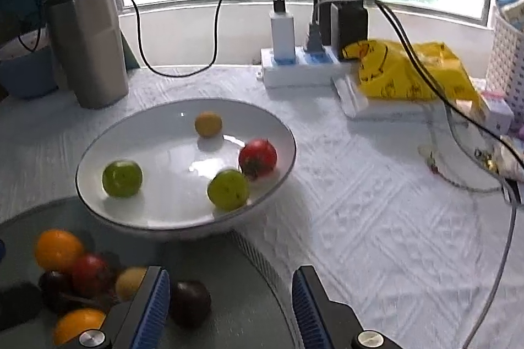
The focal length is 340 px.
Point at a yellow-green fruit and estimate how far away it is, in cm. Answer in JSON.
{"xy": [230, 189], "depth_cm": 22.9}
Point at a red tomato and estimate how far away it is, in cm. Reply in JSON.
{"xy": [257, 159], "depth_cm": 24.9}
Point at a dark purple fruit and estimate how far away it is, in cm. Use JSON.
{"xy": [190, 298], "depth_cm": 17.6}
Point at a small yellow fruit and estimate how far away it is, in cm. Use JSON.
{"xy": [208, 124], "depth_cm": 31.1}
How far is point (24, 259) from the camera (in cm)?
23.2
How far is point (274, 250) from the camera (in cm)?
22.4
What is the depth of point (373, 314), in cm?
17.8
